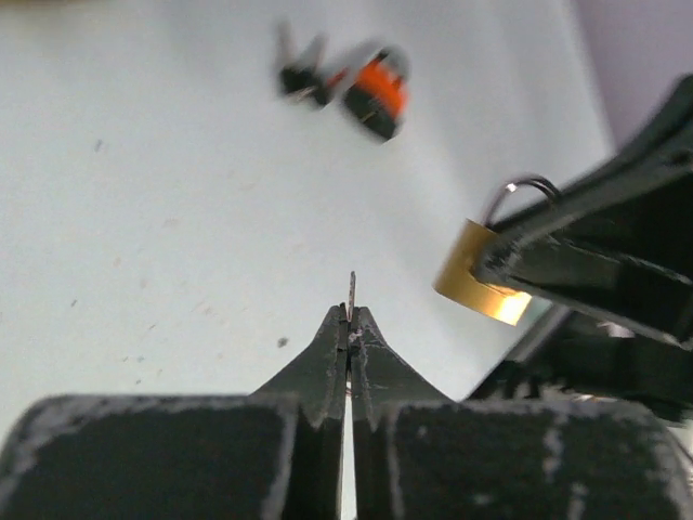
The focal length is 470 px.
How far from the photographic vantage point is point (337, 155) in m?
0.341

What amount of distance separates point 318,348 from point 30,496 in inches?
3.06

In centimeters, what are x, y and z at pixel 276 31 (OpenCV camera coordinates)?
(-4.7, -15.5, 31.6)

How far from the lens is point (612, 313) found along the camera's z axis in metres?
0.182

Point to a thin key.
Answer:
(352,285)

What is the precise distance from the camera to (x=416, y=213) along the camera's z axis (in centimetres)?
38.4

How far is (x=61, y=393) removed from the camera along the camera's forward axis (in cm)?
23.4

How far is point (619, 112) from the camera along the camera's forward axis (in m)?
0.614

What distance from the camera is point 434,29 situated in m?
0.410

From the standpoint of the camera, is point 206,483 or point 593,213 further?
point 593,213

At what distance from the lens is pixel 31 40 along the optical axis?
234mm

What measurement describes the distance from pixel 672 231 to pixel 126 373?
0.265m

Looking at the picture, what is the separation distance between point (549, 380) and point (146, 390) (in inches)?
14.94

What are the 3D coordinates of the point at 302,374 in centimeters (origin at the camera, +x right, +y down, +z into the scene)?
(-0.8, 2.2, 9.0)

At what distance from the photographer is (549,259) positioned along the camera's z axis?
0.599 ft

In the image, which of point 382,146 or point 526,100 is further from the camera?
point 526,100

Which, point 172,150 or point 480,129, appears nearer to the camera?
point 172,150

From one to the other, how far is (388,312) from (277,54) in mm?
201
